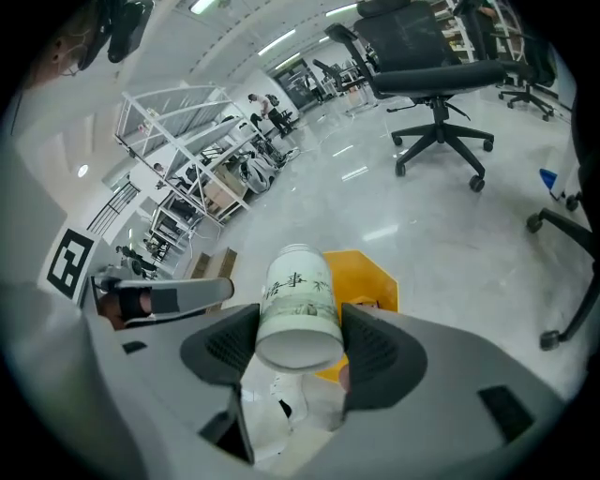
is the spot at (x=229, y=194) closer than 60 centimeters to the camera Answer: nope
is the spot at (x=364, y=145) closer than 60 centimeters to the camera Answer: nope
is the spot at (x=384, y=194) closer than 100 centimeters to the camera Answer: yep
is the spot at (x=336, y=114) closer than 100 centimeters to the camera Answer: nope
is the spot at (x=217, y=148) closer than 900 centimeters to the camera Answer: yep
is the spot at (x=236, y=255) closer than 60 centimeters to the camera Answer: nope
